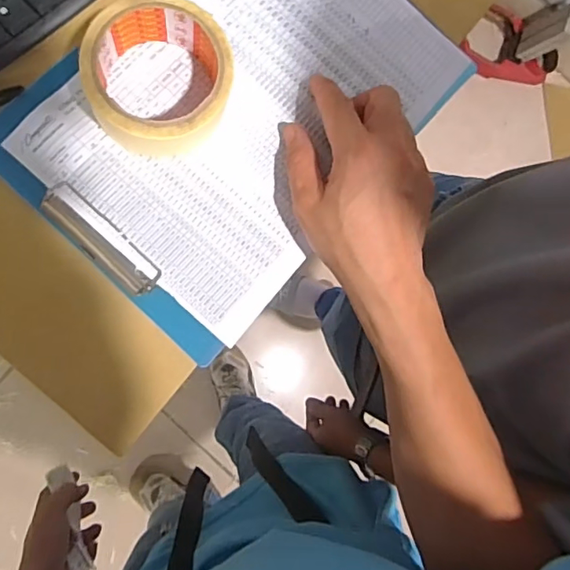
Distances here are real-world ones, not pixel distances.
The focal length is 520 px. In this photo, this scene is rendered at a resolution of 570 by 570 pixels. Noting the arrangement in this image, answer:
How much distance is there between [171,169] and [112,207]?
0.049 meters

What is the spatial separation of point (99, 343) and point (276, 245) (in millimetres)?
139

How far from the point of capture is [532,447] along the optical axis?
445 mm

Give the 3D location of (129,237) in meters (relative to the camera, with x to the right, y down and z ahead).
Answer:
(-0.109, -0.035, 0.352)

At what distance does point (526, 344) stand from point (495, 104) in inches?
56.11

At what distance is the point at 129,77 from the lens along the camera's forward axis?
1.171ft

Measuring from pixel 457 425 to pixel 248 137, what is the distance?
24.2 cm

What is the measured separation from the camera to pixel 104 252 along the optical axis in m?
0.348

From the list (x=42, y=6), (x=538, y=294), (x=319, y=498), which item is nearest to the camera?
(x=42, y=6)

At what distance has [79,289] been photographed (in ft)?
1.142

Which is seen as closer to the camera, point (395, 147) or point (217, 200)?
point (395, 147)

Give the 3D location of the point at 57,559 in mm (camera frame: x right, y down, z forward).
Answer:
(-250, 290, 585)

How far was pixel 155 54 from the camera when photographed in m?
0.363

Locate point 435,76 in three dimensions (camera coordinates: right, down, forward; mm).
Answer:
(117, -167, 404)

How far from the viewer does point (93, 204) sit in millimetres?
348

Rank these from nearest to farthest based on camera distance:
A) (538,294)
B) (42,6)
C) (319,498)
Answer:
(42,6), (538,294), (319,498)

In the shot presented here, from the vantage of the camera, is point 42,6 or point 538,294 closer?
point 42,6

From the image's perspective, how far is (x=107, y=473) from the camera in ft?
4.636

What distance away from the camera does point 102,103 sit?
308 mm

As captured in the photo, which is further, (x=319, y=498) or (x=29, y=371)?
(x=319, y=498)

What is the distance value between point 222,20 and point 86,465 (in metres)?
1.317

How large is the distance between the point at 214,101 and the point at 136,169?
7.7 cm

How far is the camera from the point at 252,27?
0.377 metres
